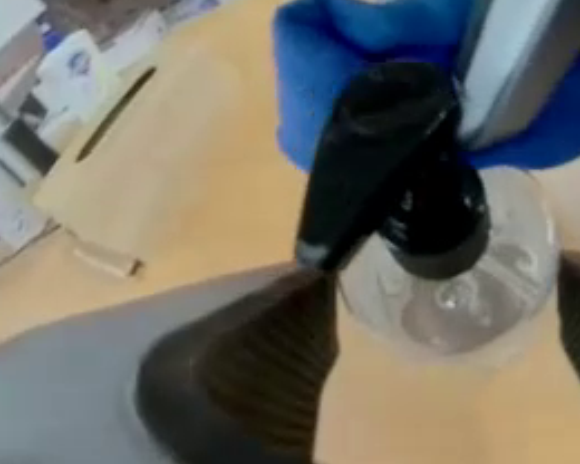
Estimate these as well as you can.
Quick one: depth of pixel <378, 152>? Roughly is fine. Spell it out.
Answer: Eighty-four millimetres.
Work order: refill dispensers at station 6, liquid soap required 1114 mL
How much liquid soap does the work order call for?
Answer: The work order calls for 1114 mL of liquid soap.
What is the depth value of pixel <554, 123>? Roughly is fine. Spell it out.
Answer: Eighty-eight millimetres.
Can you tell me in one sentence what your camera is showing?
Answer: A clear bottle with a black pump top stands on a light wooden-looking table next to something bright blue, with my gripper fingers close by and a box and clutter in the background.
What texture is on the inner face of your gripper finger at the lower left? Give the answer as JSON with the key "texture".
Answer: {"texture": "ridged"}
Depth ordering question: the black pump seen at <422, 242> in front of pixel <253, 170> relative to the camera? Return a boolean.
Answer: True
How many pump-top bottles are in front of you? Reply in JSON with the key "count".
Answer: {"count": 1}
